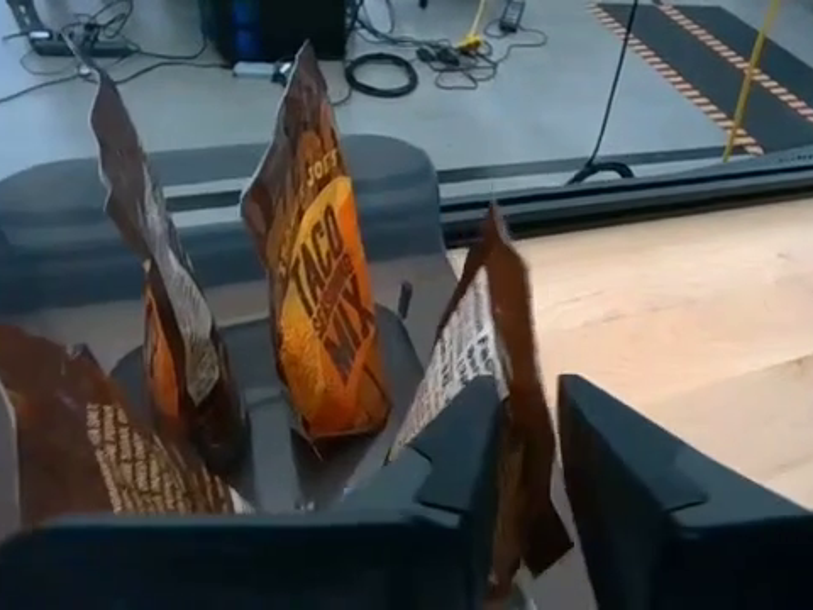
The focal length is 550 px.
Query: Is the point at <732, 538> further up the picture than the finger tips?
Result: No.
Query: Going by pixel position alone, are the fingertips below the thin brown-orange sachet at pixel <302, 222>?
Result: Yes.
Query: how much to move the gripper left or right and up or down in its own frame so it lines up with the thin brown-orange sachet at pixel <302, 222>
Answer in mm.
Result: 56 mm to the left, 27 mm up.
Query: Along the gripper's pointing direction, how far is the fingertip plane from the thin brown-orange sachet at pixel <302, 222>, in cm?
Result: 5.2 cm.
